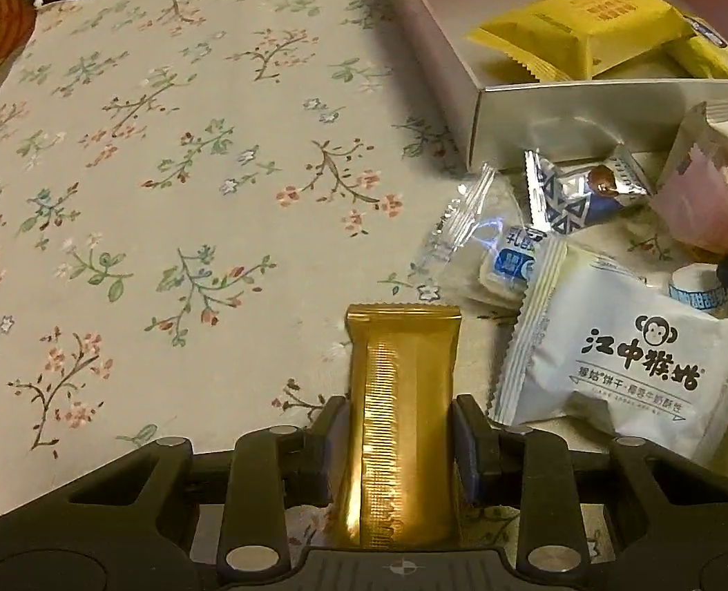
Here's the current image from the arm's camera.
the gold snack bar @ (403, 402) z-depth:
6 in.
less depth (point (683, 28) vs point (248, 354)):
Point (248, 354).
less depth (point (628, 469) vs point (54, 425)):
Point (628, 469).
distance camera to point (648, 134):
8 in.
point (585, 225) range from camera:
8 in.
